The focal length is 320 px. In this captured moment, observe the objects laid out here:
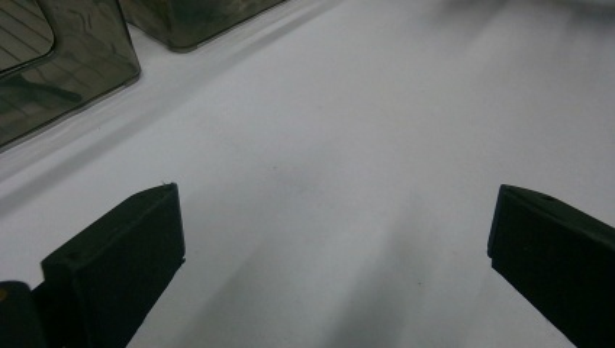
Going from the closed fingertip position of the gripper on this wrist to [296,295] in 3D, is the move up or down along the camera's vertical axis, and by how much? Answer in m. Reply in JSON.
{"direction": "down", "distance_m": 0.039}

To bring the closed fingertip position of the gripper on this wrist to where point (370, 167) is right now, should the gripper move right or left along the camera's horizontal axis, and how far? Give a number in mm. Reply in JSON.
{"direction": "right", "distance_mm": 23}

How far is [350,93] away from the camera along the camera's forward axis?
196mm

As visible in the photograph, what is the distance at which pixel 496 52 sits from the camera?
0.821 ft

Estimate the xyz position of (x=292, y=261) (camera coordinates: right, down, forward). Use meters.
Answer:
(-0.006, 0.036, 0.128)

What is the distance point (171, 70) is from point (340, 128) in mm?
107

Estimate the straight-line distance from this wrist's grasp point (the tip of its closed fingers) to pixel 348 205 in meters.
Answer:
0.036

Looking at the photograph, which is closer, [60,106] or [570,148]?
[60,106]

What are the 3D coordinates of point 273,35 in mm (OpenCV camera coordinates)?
(-24, -99, 223)

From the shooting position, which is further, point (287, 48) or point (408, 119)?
point (287, 48)

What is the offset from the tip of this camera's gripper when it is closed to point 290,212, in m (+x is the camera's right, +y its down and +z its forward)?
(-0.017, 0.010, 0.028)

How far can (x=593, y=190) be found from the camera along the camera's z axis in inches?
6.81

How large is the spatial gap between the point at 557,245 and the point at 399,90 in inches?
6.07

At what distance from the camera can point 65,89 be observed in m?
0.148

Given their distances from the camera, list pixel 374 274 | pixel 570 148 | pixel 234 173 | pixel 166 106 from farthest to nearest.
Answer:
pixel 570 148, pixel 166 106, pixel 234 173, pixel 374 274

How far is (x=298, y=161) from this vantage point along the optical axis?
0.522ft

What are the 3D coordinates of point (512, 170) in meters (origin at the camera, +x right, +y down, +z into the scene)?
(0.115, -0.002, 0.175)

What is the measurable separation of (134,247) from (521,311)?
5.65 inches

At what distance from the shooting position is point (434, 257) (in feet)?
0.449

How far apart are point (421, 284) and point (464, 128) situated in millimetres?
108

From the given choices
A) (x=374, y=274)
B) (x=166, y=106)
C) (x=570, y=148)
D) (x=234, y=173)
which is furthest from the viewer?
(x=570, y=148)

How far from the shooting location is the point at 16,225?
4.82 inches

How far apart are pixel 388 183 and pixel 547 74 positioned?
0.607ft

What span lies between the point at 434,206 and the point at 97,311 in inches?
5.48

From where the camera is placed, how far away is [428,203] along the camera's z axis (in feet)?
0.503

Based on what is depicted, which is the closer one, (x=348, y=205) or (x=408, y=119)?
(x=348, y=205)

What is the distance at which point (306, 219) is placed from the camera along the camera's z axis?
14.0cm
